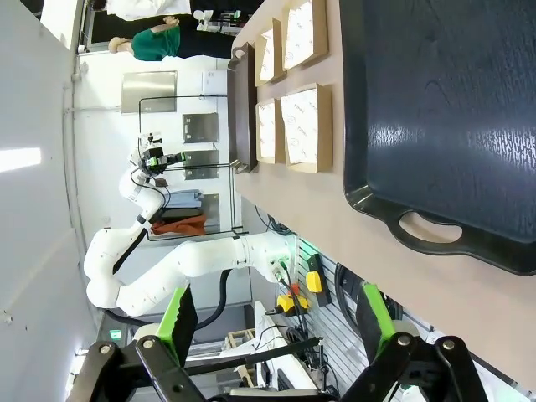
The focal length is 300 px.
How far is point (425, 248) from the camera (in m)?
0.260
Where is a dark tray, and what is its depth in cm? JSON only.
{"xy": [440, 79], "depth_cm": 25.0}
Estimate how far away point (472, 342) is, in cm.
23.3
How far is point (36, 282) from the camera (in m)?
2.315
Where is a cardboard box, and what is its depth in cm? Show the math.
Location: (270, 130)
Edge pixels: (270, 100), (270, 162)
Span in pixels = 162 - 100 = 62 px
Physical span ~ 14.7 cm
Depth = focal length * physical span / span in pixels = 300 * 14.7 / 62 = 71.1 cm
